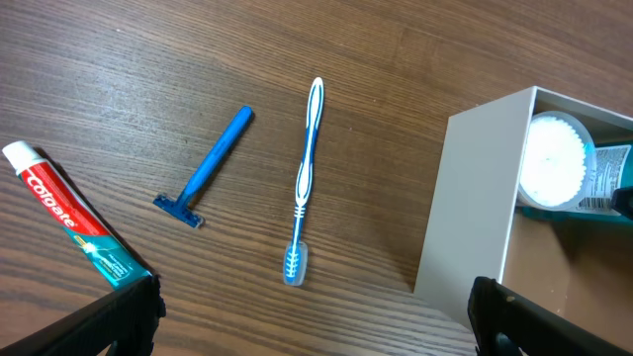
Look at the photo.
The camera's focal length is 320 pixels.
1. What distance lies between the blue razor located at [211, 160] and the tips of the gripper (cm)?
19.8
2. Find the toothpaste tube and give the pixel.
[75, 227]
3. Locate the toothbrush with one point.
[304, 178]
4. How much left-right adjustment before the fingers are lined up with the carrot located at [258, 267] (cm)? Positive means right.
No carrot visible.
